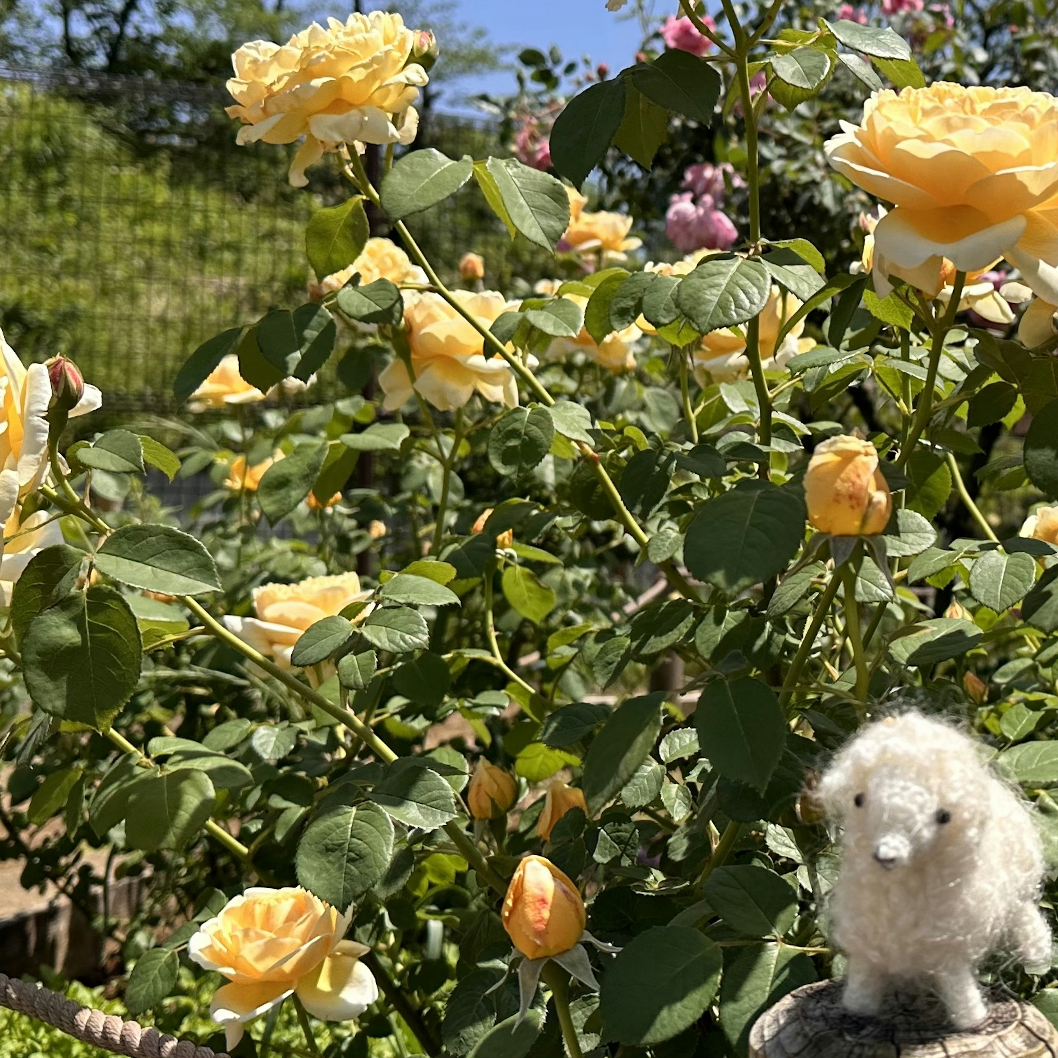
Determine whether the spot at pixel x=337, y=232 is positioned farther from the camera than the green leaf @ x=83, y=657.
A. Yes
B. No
A. Yes
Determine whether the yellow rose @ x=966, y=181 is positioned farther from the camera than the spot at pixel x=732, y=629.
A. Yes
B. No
B. No
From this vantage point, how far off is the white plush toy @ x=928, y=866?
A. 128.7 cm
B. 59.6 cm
B. 59.6 cm
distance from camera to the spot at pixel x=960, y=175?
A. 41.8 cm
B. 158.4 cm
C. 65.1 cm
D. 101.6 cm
C. 65.1 cm
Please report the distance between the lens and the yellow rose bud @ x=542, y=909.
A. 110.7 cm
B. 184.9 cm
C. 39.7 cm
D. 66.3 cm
D. 66.3 cm
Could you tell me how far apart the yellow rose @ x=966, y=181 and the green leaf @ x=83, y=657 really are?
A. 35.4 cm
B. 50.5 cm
A. 35.4 cm
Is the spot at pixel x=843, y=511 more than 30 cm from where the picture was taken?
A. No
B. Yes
B. Yes
